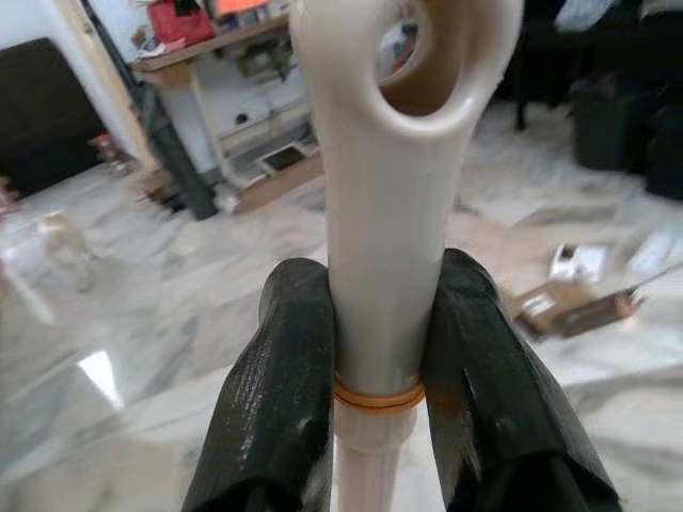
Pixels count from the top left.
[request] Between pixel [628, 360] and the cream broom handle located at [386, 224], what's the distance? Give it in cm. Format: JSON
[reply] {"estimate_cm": 107.3}
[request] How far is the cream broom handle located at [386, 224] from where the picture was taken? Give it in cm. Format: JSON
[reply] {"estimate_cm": 6.8}
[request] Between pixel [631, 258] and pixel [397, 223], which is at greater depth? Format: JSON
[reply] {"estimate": "pixel [631, 258]"}
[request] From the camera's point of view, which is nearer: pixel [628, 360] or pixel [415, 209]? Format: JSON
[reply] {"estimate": "pixel [415, 209]"}
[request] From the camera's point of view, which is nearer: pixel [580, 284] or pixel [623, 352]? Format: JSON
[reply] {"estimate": "pixel [623, 352]"}
